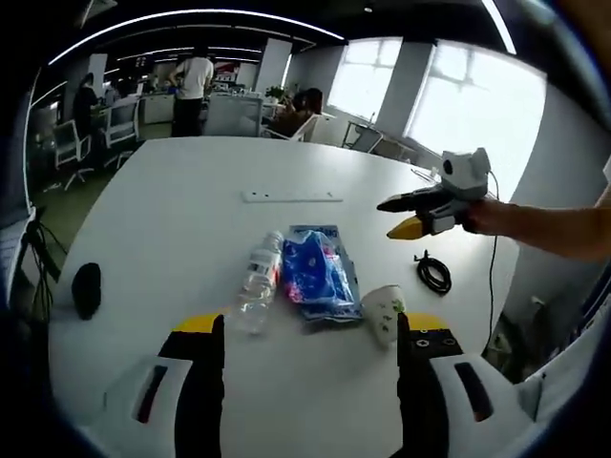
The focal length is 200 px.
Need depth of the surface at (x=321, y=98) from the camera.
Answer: about 1.8 m
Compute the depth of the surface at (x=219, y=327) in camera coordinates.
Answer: about 0.1 m
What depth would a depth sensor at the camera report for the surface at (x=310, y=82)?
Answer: about 4.6 m
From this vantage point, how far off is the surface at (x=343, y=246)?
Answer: about 0.4 m
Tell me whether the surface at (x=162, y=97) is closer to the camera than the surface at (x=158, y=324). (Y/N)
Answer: N
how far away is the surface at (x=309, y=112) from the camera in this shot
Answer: about 1.8 m
